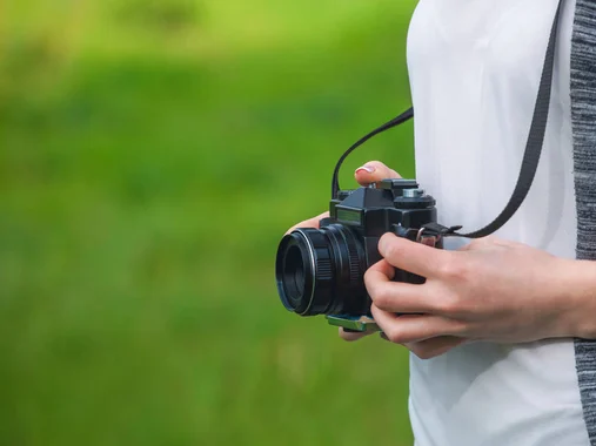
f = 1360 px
The real-world width of the camera lens at (321, 271) is close to 7cm.
The camera is separated from the camera lens at (321, 271) by 90cm.
